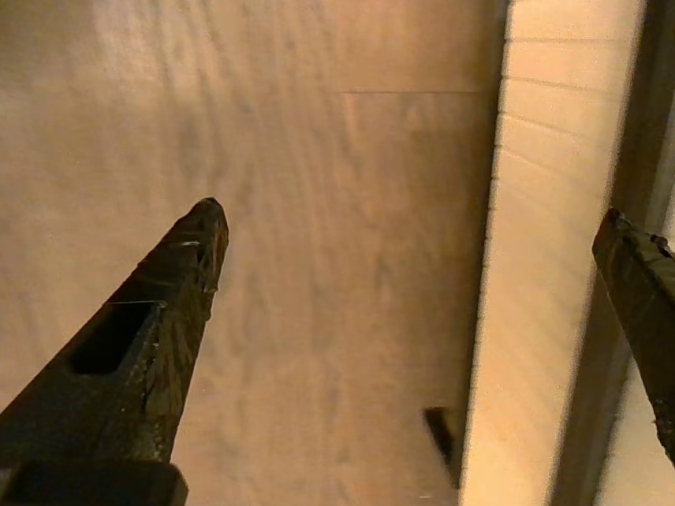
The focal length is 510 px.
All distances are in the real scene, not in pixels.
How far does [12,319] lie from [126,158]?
17.3 cm

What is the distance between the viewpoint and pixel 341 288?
18.71 inches

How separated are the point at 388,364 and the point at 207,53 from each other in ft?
1.088

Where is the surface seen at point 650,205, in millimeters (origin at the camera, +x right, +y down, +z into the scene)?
(116, -18, 180)

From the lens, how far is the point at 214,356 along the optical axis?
1.581 feet

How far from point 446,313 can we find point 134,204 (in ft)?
0.996

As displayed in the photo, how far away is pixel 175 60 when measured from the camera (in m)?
0.381

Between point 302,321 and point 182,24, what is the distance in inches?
10.53

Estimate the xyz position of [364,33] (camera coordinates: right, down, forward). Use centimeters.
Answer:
(2.1, -17.0, 39.0)

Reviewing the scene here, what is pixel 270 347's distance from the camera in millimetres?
488

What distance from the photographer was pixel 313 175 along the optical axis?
429 millimetres

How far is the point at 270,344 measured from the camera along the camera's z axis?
0.487 meters

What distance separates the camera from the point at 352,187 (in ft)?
1.438

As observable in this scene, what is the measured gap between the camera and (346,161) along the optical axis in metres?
0.429

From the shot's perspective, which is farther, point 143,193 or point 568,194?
point 143,193

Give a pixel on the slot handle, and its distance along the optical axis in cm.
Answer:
(649, 202), 17.9 cm

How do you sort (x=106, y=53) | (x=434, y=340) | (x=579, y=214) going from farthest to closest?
1. (x=434, y=340)
2. (x=106, y=53)
3. (x=579, y=214)
